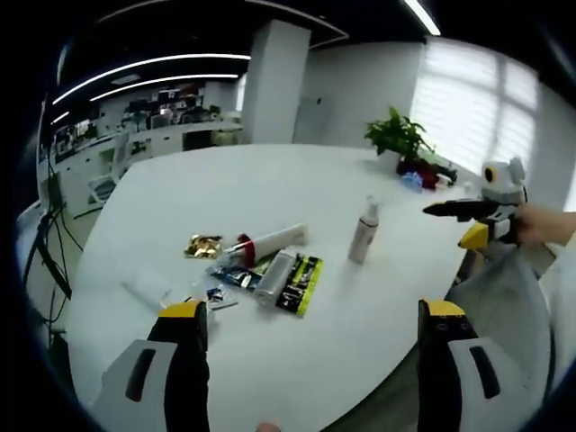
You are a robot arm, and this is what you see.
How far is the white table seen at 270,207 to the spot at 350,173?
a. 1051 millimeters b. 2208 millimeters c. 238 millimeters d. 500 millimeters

d

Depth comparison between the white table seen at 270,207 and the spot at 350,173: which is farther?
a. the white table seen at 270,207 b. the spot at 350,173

b

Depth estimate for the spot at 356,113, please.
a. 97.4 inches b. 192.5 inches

a

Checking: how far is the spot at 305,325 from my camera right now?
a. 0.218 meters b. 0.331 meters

a

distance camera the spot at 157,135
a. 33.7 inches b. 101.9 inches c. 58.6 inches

c

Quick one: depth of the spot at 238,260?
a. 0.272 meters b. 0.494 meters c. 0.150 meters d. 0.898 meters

a

